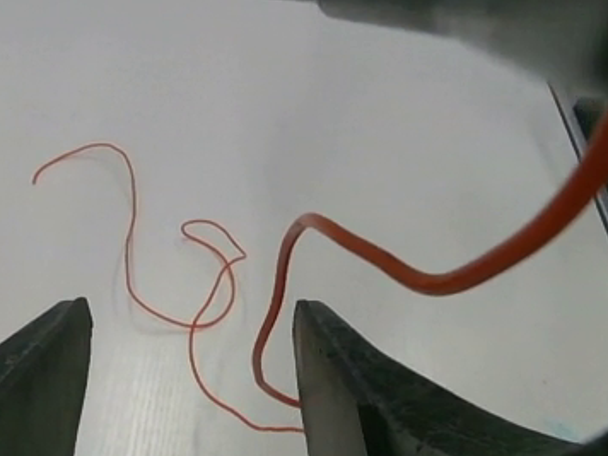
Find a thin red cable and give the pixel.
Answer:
(128,238)

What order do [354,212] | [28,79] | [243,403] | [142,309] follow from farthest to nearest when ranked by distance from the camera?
1. [28,79]
2. [354,212]
3. [142,309]
4. [243,403]

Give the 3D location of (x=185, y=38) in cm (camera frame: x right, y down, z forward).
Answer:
(-11.2, -17.8, 61.7)

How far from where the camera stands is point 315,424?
0.109 metres

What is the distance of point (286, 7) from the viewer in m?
0.671

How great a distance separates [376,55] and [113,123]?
257 mm

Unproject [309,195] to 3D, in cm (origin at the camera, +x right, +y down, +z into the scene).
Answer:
(0.3, -2.4, 50.9)

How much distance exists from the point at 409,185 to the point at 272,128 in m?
0.119

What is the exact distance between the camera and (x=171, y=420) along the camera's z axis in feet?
1.236

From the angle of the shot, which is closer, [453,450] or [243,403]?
[453,450]

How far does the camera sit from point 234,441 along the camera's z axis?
1.233ft

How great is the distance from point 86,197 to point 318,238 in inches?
6.75

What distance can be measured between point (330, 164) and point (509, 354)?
19.2 centimetres

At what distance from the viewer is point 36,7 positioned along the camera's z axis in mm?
620

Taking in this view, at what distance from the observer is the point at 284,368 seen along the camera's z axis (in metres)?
0.411

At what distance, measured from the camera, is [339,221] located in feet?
1.629

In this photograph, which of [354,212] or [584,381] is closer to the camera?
[584,381]

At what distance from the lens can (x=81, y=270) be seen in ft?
1.421
